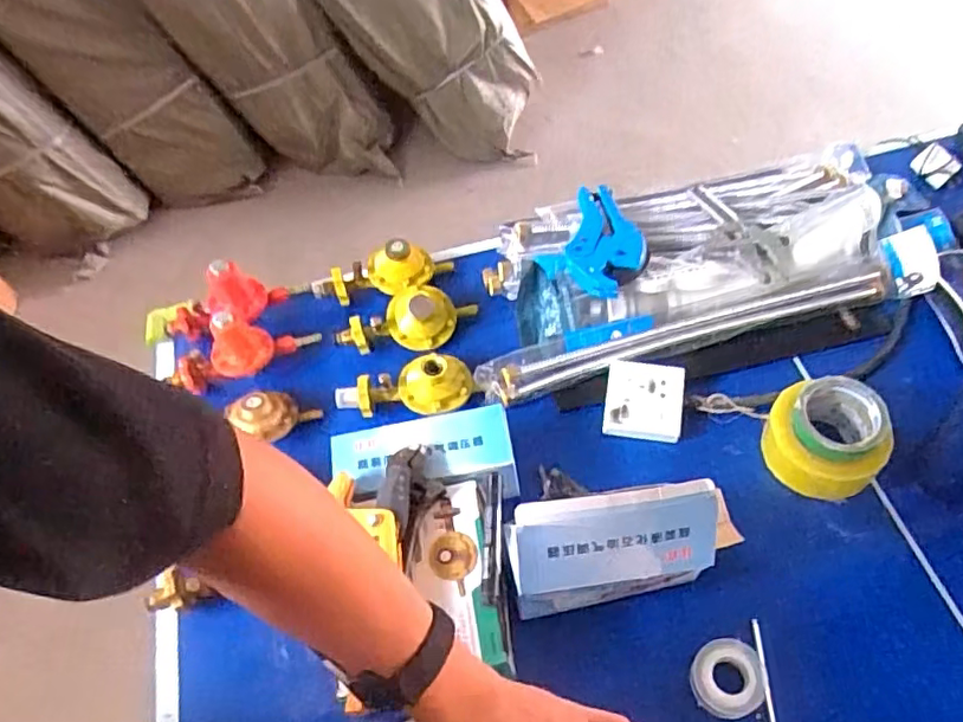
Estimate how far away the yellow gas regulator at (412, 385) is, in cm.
77.2
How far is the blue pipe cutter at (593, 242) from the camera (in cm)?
84.2
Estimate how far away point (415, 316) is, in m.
0.801
